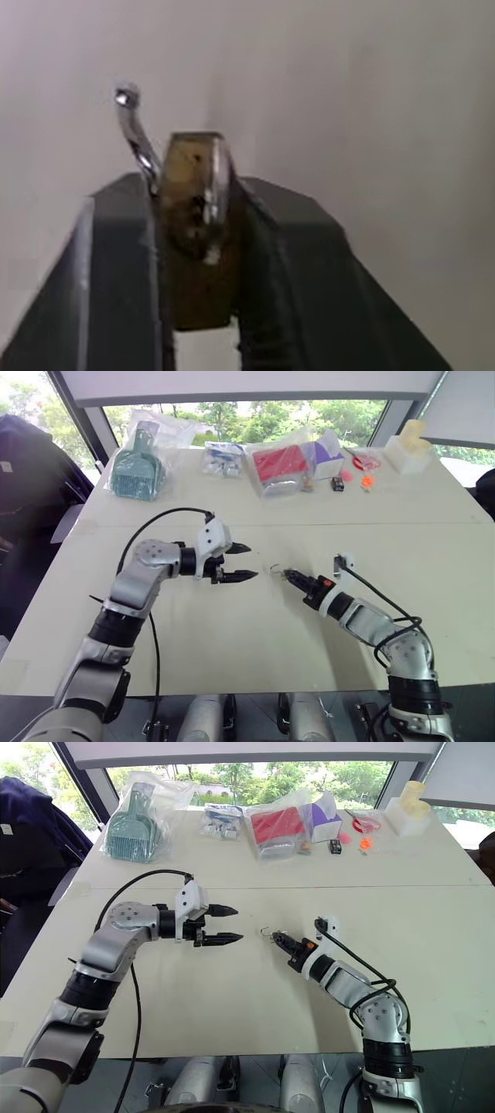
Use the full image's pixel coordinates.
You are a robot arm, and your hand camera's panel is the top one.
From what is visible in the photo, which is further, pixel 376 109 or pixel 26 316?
pixel 376 109

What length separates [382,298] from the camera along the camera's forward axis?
0.08 m

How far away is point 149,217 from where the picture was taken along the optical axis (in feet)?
0.27

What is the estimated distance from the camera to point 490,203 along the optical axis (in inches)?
4.26

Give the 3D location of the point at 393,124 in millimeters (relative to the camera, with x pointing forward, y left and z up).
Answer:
(123, -22, 9)

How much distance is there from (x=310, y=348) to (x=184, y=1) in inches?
4.73

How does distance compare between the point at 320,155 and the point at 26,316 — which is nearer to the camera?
the point at 26,316

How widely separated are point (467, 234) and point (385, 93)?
28 millimetres

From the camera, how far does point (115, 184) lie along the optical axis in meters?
0.09

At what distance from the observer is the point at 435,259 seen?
4.30 inches

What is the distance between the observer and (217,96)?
0.506 ft

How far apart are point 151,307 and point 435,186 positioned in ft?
0.19

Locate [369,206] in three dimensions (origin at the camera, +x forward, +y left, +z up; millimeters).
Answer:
(120, -18, -3)

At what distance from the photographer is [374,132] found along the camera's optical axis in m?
0.12

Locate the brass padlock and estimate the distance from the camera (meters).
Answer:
(196, 167), 0.098 meters

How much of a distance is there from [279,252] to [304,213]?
0.42 inches

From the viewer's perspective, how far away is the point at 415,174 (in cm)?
11.7
